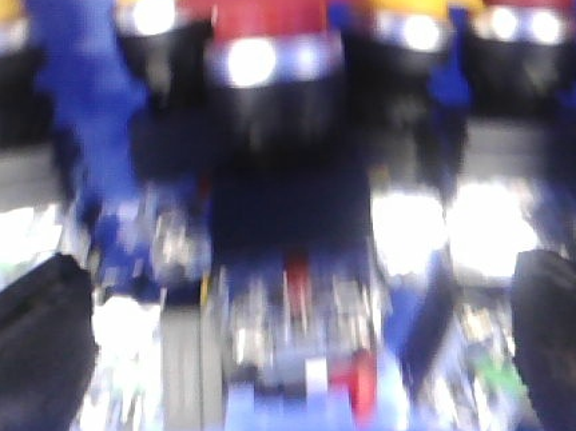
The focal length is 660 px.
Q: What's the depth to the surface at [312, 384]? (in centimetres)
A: 15.2
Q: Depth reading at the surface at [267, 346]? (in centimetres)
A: 14.6
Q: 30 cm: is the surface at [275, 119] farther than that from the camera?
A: no
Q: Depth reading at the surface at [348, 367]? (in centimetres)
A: 15.0
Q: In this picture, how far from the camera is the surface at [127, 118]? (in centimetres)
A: 17.6
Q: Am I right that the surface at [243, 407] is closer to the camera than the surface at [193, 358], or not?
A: no
